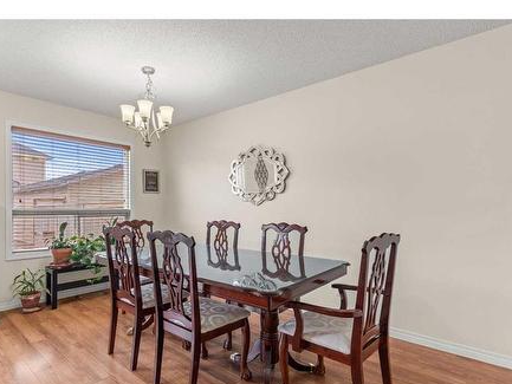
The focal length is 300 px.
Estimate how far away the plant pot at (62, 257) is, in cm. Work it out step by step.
Edge pixels: (51, 253), (71, 253)
True span ≈ 24.6 cm
Span in pixels = 71 - 51 = 20 px
Distance from the camera = focal length × true span / span in pixels = 300 × 24.6 / 20 = 369.0 cm
